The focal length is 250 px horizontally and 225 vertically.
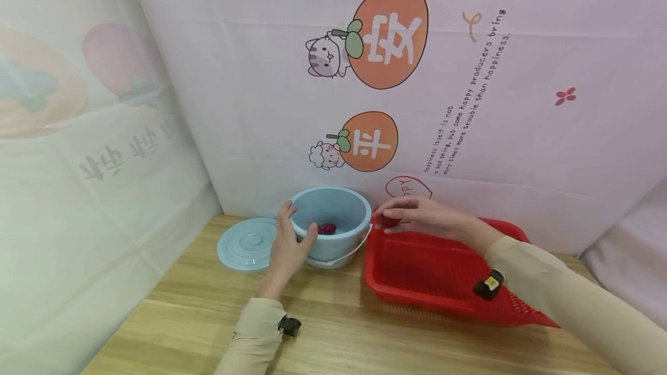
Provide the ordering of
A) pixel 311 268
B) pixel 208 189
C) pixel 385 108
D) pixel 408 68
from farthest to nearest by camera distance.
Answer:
1. pixel 208 189
2. pixel 311 268
3. pixel 385 108
4. pixel 408 68

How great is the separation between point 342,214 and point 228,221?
1.172ft

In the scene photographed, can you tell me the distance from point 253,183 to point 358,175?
28.5cm

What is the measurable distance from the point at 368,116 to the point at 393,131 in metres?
0.062

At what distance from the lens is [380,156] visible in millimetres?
555

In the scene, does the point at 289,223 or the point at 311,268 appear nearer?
the point at 289,223

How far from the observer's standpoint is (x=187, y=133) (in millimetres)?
605

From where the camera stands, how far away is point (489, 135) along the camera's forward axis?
1.591ft

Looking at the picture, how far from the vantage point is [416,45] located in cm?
39.9

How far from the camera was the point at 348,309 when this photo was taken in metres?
0.522

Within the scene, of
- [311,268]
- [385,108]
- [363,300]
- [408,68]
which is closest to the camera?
[408,68]

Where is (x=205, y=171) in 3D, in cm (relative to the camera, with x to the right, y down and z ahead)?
(-33.6, -4.6, 68.2)

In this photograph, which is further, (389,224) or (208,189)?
(208,189)

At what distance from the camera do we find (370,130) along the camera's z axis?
0.519 metres

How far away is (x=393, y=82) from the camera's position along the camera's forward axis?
1.457ft

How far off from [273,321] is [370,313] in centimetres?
21.2

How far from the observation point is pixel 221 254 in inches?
24.71

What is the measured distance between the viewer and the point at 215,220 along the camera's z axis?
29.91 inches

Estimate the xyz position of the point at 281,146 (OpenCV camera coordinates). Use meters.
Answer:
(-0.107, -0.105, 0.576)

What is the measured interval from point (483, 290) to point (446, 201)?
10.58 inches

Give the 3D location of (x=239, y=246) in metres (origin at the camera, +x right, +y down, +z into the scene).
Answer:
(-0.231, 0.174, 0.654)

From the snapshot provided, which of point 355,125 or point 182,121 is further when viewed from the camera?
point 182,121

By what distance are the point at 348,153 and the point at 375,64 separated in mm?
204
